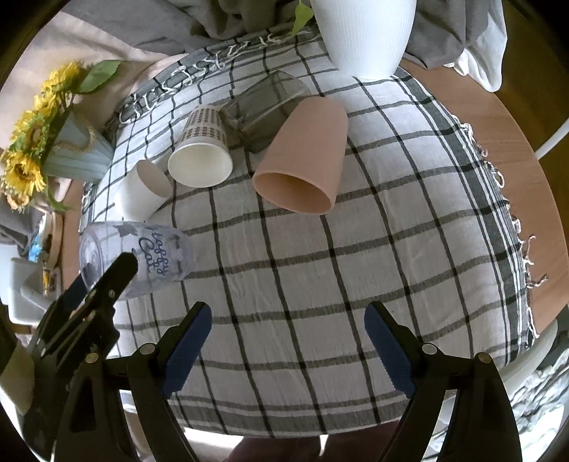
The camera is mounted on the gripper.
Input: Give the pixel coordinates of the checked cloth.
Output: 320,270
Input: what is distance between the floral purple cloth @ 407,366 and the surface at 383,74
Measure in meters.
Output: No floral purple cloth in view, so I can't say.
